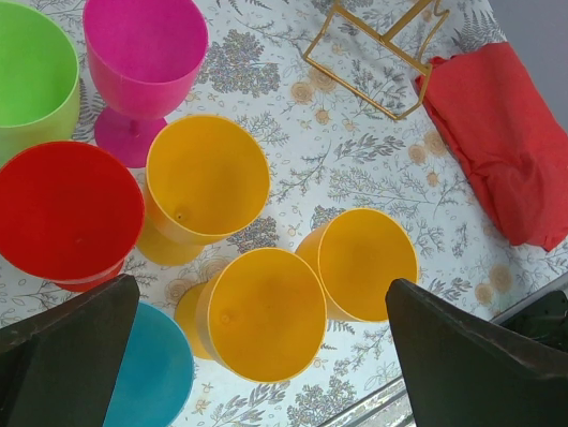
* **deeper object, the spot at pixel <340, 177> vs the spot at pixel <430, 397>:** The spot at pixel <340, 177>.
* **the spot at pixel <357, 20> range from camera:** 519 mm.
* **the spot at pixel <121, 300> depth from viewpoint:** 132 mm.
